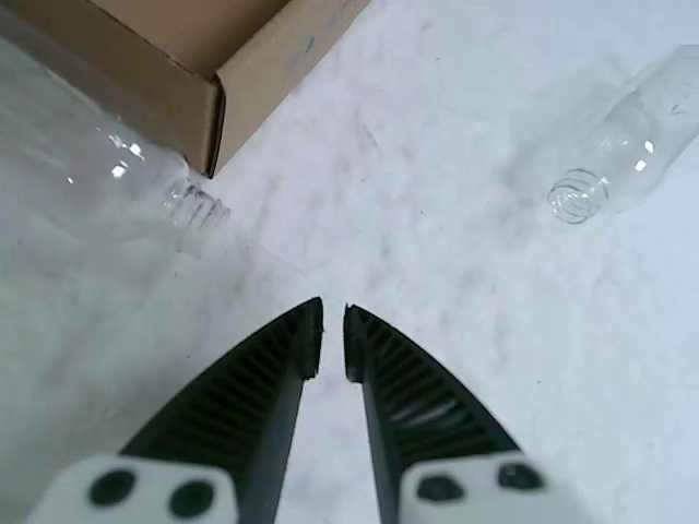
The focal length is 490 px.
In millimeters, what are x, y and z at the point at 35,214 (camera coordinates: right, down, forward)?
(-99, -15, 151)

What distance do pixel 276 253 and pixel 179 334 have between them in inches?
1.64

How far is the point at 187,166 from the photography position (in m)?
0.171

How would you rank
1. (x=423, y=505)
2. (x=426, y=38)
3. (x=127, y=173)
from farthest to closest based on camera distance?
(x=426, y=38), (x=127, y=173), (x=423, y=505)

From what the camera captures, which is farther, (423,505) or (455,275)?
(455,275)

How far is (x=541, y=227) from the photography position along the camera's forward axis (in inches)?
8.57

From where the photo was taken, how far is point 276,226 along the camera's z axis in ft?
0.578

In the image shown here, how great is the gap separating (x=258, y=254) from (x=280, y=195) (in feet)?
0.081

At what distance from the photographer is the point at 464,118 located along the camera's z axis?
0.223m

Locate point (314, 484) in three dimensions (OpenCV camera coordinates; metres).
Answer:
(-0.014, 0.069, 0.154)

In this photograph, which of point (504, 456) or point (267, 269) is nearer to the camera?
point (504, 456)

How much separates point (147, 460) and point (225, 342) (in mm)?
81

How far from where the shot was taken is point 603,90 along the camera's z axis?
0.262m

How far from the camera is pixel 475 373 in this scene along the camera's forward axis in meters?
0.185

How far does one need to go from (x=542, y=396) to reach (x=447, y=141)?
11.2 centimetres

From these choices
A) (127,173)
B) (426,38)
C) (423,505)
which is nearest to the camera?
(423,505)

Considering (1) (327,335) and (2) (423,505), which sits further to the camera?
(1) (327,335)

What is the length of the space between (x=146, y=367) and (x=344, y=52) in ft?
0.487

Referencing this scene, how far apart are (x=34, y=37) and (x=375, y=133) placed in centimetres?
12.1

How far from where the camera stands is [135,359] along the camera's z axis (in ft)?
0.486

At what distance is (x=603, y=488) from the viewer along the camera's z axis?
0.188 meters

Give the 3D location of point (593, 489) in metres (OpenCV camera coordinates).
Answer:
(0.089, 0.086, 0.186)

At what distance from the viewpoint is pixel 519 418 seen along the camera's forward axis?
0.607 feet
